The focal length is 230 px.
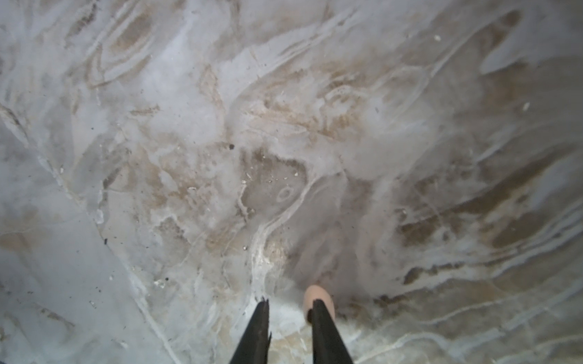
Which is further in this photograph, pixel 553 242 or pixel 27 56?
pixel 27 56

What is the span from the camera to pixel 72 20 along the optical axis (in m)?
0.124

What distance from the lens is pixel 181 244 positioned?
0.127m

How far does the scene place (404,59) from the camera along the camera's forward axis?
9.3cm

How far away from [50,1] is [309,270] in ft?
0.637

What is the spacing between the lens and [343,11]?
9.5 centimetres

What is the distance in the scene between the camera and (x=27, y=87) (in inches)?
5.39

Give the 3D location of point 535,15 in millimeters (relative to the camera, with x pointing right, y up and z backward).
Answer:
(87, 55, -82)

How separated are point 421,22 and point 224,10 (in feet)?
0.277

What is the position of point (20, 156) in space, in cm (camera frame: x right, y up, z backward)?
(-17.1, 1.5, -14.5)

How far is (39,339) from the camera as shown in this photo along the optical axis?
0.538ft

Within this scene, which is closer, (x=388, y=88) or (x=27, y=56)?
(x=388, y=88)

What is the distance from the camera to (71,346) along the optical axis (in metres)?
0.158

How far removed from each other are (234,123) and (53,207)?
13.3 centimetres

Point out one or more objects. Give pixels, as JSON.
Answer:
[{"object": "loose pink earbud", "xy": [317, 294]}]

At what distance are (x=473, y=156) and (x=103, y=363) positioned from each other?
0.783ft

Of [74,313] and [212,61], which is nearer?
[212,61]

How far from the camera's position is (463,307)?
100 millimetres
